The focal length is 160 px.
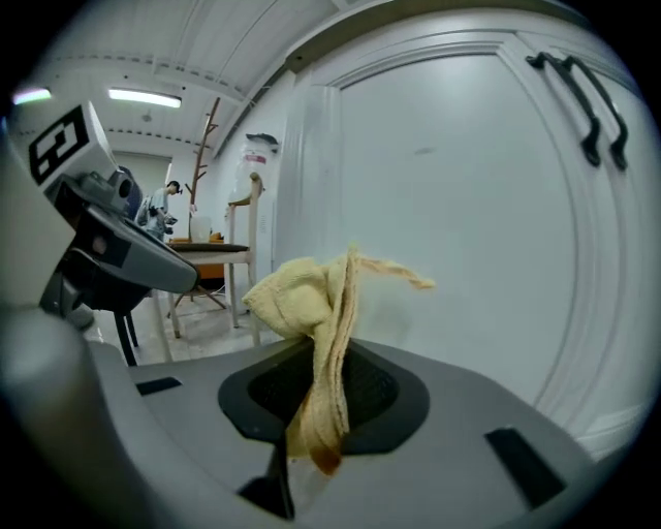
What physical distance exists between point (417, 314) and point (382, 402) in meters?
0.07

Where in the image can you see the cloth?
(315, 311)

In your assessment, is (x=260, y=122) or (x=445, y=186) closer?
(x=445, y=186)

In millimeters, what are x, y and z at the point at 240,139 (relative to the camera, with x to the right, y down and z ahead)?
(-1386, -1874, 1835)

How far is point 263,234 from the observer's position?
1.06 meters

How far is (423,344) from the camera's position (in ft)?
0.33

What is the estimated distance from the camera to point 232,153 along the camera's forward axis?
1.99 m

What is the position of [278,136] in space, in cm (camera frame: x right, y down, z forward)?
(-45.5, -109.5, 111.4)

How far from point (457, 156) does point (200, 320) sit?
1198 millimetres

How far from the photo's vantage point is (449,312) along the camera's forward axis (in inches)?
3.57

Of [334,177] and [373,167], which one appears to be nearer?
[373,167]

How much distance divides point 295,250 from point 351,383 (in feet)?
0.46

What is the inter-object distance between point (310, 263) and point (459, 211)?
4.33 inches

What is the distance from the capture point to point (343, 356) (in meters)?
0.09

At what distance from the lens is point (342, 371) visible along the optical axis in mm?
88

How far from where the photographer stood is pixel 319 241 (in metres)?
0.16

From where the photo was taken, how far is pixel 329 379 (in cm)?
8.8

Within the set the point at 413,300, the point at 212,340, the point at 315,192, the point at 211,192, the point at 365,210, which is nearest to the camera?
the point at 413,300
